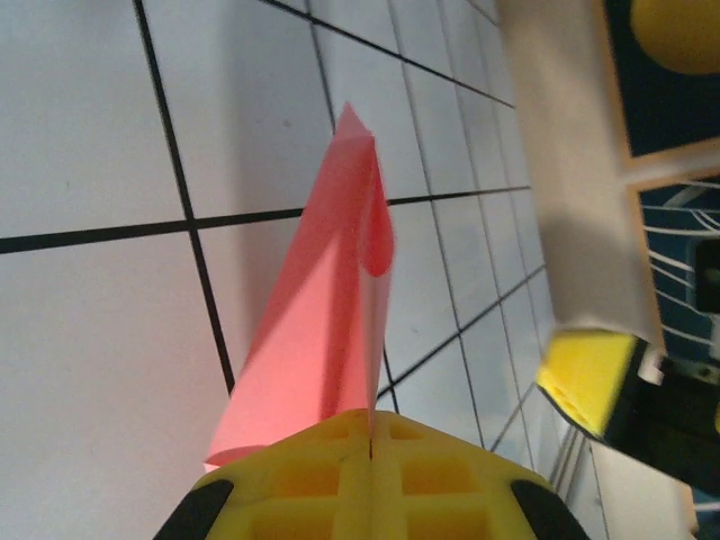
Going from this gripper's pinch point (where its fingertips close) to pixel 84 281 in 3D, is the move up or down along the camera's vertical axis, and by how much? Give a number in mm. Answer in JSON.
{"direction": "up", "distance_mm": 32}

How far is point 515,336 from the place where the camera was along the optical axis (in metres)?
0.432

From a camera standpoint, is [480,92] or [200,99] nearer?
[200,99]

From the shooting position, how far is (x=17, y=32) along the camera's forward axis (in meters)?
0.121

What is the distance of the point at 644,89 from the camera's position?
533 mm

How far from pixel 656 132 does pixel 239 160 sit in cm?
55.6

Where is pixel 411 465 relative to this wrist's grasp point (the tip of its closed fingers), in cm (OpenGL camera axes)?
(0.7, 0.4, 2.4)

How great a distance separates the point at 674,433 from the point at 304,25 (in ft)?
0.924

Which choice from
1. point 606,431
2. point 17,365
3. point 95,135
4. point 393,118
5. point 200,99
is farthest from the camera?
point 393,118

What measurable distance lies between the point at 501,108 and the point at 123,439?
497 millimetres

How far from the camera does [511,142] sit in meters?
0.517

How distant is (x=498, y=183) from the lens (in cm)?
45.5

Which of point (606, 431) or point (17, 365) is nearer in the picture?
point (17, 365)

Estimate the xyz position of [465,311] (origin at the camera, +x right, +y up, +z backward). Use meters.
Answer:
(0.082, -0.029, -0.341)

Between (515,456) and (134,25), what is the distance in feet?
1.322

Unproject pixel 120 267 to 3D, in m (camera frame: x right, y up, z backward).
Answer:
(-0.072, 0.002, -0.135)

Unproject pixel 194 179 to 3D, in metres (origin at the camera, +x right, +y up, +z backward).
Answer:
(-0.059, 0.034, -0.160)

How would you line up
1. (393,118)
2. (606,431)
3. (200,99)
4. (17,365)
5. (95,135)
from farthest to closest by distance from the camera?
(393,118)
(606,431)
(200,99)
(95,135)
(17,365)

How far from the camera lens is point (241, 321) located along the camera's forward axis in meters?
0.169

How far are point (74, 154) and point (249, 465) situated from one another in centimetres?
10.9

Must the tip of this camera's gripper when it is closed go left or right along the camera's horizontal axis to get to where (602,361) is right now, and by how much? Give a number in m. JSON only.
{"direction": "right", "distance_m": 0.127}

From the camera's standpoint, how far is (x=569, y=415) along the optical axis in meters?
0.245

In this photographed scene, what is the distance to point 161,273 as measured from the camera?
0.145 m

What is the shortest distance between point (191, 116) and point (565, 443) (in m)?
0.545

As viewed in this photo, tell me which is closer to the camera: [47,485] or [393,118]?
[47,485]

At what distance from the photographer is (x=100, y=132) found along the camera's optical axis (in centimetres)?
13.5

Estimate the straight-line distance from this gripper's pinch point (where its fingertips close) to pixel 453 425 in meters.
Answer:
0.225
